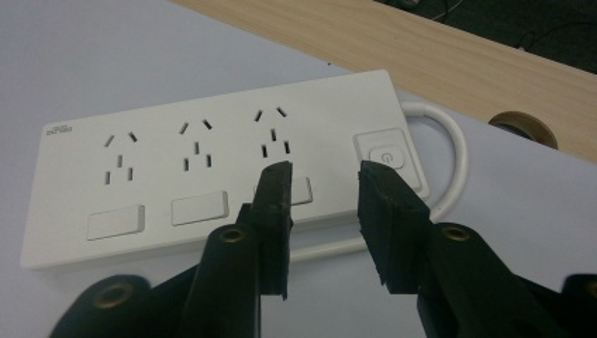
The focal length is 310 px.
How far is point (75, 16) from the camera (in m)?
0.253
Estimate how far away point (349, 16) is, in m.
0.271
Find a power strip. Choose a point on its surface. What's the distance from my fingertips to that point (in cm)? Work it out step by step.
Where the fingertips would meet: pixel (322, 186), depth ≈ 11.2 cm
Power strip: pixel (211, 175), depth ≈ 16.7 cm
Forward = object depth - fingertip depth = 16.7 - 11.2 = 5.5 cm
Right of the fingertips ≈ -5.6 cm
Down from the fingertips ≈ -0.3 cm
Distance = √(forward² + right² + down²) = √(5.5² + (-5.6)² + (-0.3)²) = 7.9 cm
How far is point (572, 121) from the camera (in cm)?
22.4
